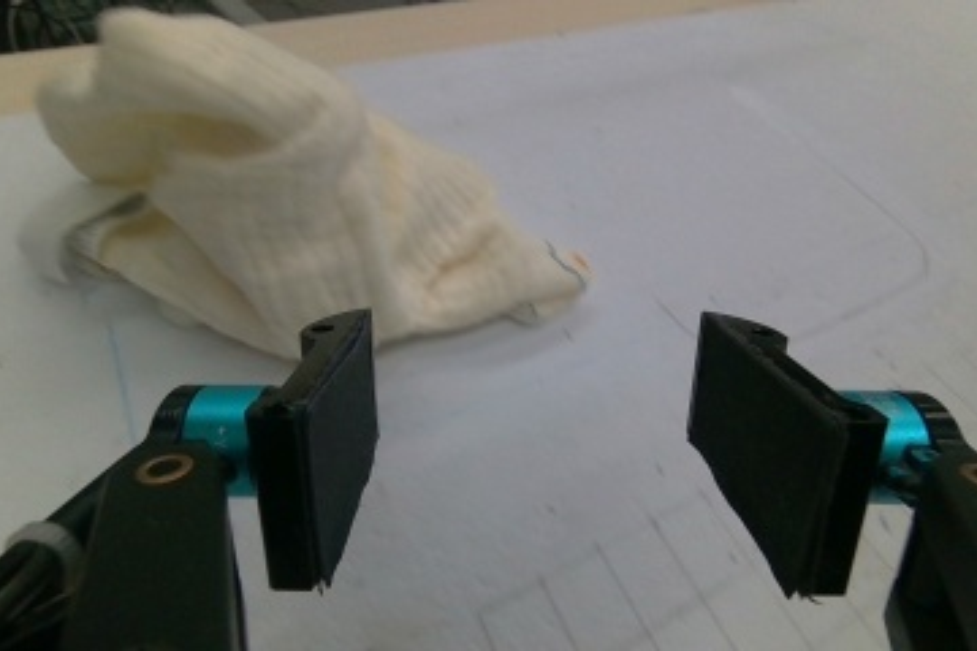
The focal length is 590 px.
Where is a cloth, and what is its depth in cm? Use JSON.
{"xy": [308, 215], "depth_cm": 16.5}
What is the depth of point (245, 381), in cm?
18.9
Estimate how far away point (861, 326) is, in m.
0.235
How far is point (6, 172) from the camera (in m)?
0.232
